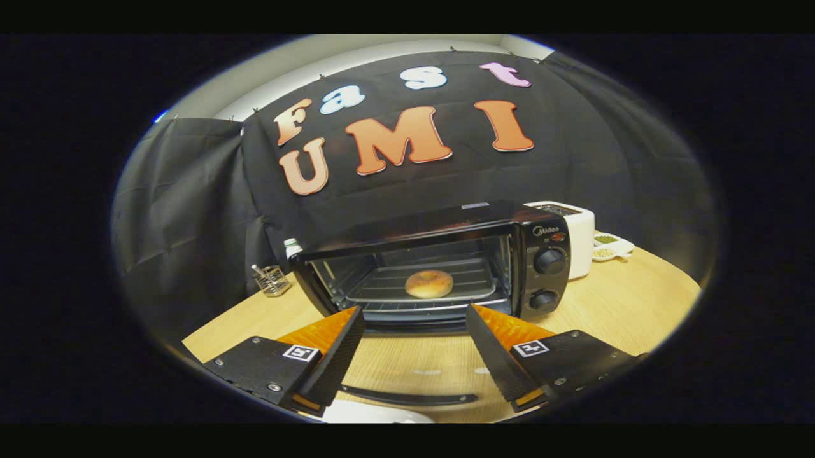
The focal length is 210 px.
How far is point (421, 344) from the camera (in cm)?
25.8
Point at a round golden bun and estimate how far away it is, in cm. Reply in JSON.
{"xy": [428, 283], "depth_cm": 29.5}
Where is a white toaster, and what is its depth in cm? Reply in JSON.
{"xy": [577, 236], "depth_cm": 25.7}
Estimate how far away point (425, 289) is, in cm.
28.8
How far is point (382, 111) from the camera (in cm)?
64.7
